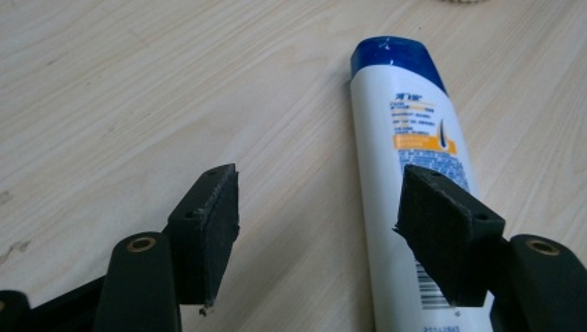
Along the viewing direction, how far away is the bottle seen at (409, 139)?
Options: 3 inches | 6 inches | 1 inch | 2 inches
6 inches
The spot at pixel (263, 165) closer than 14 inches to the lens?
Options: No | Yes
Yes
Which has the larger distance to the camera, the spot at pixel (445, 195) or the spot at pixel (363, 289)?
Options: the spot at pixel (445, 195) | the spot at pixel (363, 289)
the spot at pixel (363, 289)
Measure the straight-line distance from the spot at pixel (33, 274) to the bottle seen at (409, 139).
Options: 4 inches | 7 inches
7 inches
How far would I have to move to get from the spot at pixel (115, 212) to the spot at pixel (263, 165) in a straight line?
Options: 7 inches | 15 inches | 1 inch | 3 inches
3 inches
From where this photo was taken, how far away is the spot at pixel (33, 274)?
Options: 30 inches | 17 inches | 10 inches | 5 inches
5 inches
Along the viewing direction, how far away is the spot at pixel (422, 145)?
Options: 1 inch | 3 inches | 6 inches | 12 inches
6 inches
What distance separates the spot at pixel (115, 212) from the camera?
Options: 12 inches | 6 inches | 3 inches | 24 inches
6 inches
